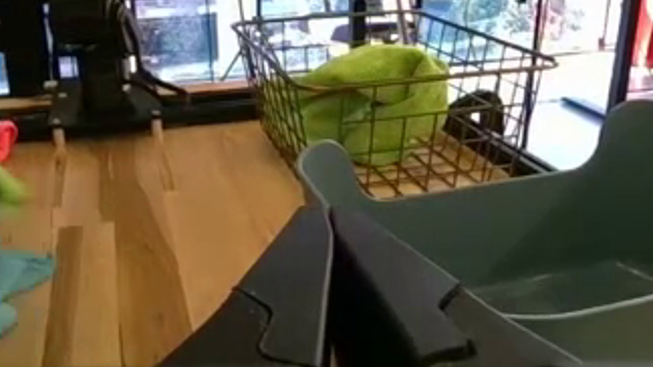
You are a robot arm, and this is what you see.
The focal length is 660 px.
1. i need the depth for the point at x=238, y=335
roughly 6.5 cm
2. i need the depth for the point at x=434, y=186
roughly 60.6 cm
3. i need the depth for the point at x=476, y=166
roughly 64.7 cm
4. i need the depth for the point at x=597, y=1
roughly 375.4 cm
5. i need the depth for the point at x=250, y=117
roughly 77.9 cm
6. i need the depth for the point at x=363, y=9
roughly 271.2 cm
